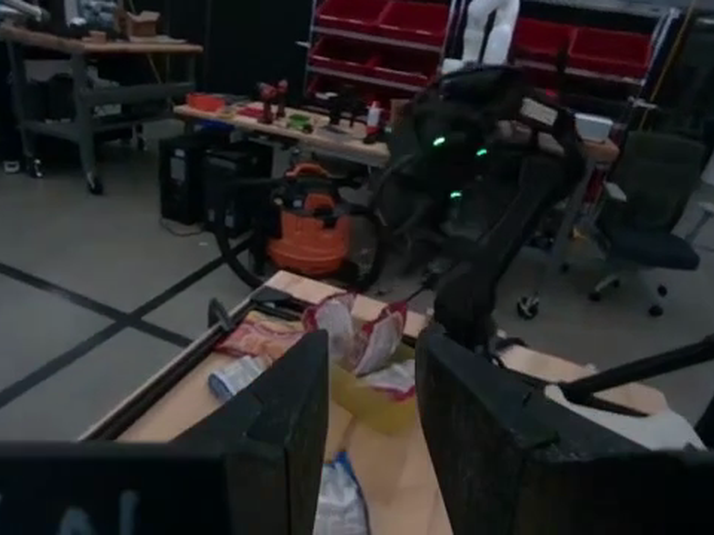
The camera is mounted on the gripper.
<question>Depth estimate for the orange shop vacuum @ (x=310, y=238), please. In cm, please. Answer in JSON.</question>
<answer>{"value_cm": 261.8}</answer>
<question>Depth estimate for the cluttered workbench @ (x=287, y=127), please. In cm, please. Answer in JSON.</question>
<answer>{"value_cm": 304.5}</answer>
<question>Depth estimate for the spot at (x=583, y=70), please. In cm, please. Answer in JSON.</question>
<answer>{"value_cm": 368.7}</answer>
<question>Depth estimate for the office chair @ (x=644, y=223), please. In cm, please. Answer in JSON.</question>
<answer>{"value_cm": 316.1}</answer>
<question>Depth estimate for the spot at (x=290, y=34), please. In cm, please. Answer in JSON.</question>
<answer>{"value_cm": 433.0}</answer>
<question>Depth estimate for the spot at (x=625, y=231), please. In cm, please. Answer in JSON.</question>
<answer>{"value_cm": 313.4}</answer>
